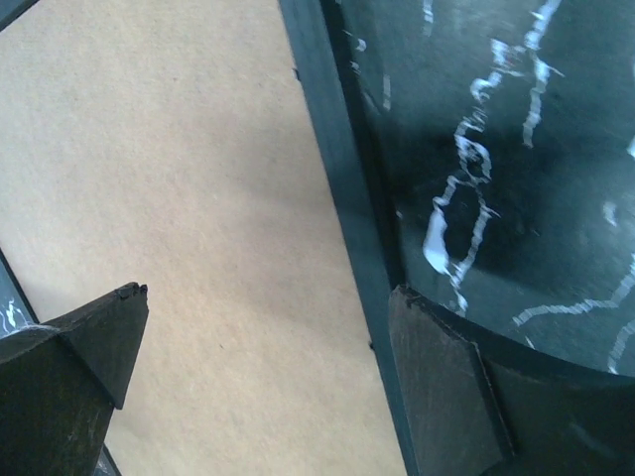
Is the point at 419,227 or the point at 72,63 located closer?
the point at 419,227

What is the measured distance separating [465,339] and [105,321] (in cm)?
9.0

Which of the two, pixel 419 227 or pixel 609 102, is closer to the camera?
pixel 609 102

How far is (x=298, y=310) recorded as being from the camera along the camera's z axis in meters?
0.205

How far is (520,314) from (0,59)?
306 mm

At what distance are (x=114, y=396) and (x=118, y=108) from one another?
0.482ft

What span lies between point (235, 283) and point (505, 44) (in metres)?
0.152

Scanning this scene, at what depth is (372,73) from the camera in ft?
0.509

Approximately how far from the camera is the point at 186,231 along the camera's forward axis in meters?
0.218

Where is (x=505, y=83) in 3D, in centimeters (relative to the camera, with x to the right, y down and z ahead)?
(5.8, -4.8, 13.8)

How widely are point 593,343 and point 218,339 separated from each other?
0.177 metres

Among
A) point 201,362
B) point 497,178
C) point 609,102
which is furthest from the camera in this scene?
point 201,362

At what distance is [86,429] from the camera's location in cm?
10.0

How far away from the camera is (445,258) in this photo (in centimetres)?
17.1

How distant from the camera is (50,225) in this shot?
0.288 m

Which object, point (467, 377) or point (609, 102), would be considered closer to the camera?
point (467, 377)

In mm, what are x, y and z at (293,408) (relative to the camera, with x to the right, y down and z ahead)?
(-14, 94, 236)

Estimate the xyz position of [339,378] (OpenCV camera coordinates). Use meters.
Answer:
(0.011, 0.069, 0.210)

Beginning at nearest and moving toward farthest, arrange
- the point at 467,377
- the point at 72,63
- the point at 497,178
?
the point at 467,377 < the point at 497,178 < the point at 72,63

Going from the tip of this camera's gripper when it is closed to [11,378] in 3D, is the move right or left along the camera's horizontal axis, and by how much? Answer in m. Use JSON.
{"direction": "left", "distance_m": 0.035}

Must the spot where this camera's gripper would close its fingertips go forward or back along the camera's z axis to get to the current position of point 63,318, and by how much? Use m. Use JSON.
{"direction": "back", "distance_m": 0.047}

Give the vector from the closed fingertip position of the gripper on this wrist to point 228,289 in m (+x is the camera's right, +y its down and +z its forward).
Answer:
(-0.028, 0.007, 0.072)

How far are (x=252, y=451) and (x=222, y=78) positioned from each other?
22.7 centimetres

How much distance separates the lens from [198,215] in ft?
0.686

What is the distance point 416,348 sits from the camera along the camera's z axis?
11.9 cm

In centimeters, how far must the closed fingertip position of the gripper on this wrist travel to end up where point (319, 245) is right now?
4.4

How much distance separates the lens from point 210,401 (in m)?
0.271
